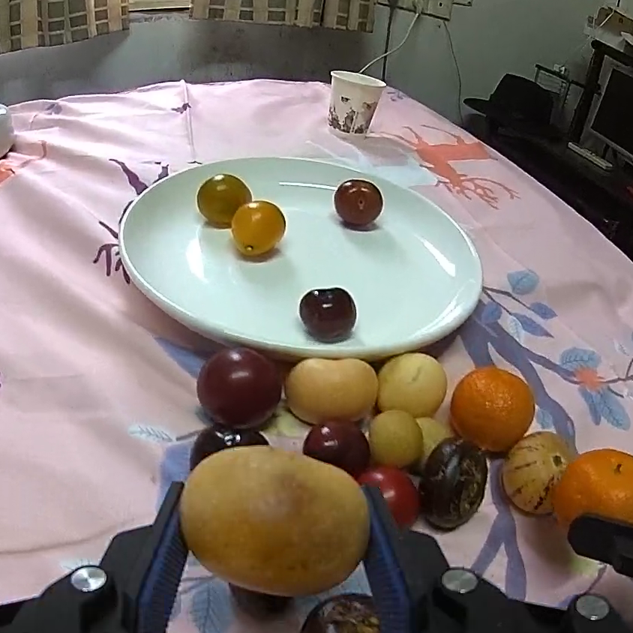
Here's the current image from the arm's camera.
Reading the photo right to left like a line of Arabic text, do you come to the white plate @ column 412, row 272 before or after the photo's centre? Before.
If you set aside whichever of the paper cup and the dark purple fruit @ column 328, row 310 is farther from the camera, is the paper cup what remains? No.
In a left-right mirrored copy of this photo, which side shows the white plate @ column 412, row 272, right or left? Left.
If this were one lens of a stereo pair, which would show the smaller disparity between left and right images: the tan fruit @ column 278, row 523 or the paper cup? The paper cup.
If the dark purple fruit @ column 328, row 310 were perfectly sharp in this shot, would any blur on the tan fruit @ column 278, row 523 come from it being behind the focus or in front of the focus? In front of the focus.
